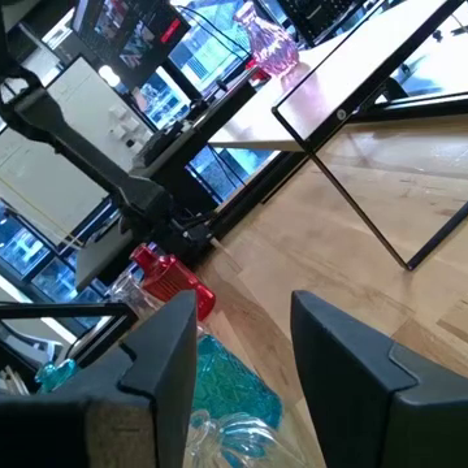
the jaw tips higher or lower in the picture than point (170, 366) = higher
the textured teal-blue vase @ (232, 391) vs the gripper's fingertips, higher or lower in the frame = lower
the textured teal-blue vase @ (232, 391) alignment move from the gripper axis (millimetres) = right: 6, down: 170
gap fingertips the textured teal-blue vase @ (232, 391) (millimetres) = 237
